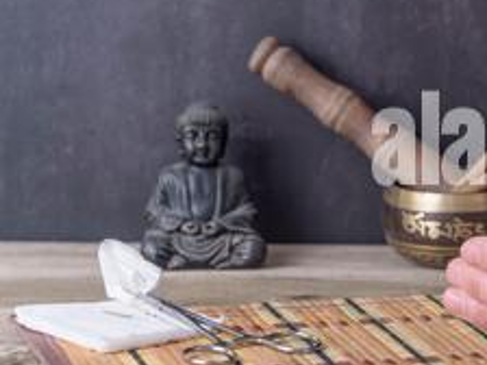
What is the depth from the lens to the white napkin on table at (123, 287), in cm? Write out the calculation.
Edges: (17, 323), (193, 324)
Actual span across the view ≈ 17.8 cm
Apparent span = √((193 - 17)² + (324 - 323)²) = 176 px
Focal length ≈ 1670 px
Distance from the camera = focal length · actual span / apparent span = 1670 · 17.8 / 176 = 168.9 cm
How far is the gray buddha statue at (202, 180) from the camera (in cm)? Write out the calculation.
Edges: (203, 102), (203, 269)
Actual span across the view ≈ 20.6 cm
Apparent span = 269 - 102 = 167 px
Distance from the camera = focal length · actual span / apparent span = 1670 · 20.6 / 167 = 206.0 cm
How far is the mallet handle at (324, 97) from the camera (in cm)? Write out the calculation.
Edges: (254, 47), (384, 139)
Actual span across the view ≈ 20.3 cm
Apparent span = √((384 - 254)² + (139 - 47)²) = 159 px
Distance from the camera = focal length · actual span / apparent span = 1670 · 20.3 / 159 = 213.2 cm
